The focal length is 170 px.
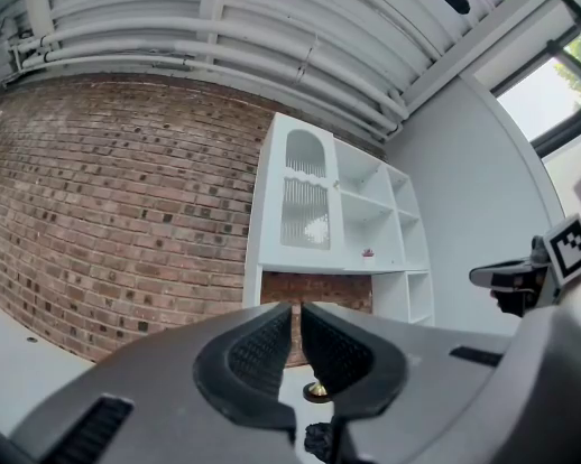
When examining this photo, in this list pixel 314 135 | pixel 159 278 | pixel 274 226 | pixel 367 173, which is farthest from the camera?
pixel 367 173

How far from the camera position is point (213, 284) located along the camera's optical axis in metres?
0.688

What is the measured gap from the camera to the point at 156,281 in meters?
0.594

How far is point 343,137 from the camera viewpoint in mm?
1356

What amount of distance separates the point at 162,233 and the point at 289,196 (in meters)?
0.582

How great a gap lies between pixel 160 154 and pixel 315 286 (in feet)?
3.519

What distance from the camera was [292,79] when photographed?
3.062ft

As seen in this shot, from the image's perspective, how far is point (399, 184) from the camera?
107.0 centimetres

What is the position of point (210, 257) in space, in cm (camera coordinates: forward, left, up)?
(71.1, 35.2, -11.5)

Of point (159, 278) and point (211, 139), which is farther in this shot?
point (211, 139)

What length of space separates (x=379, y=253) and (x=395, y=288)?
20.5 cm

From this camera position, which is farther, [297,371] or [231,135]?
[231,135]

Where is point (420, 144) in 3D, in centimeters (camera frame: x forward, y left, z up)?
(122.5, -121.8, 80.8)

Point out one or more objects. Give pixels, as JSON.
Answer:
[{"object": "umbrella", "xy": [319, 442]}]

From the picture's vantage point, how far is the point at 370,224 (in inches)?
37.79

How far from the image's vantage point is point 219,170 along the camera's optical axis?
824 mm

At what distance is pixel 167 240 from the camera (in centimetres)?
65.2

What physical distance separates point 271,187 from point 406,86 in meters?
1.901
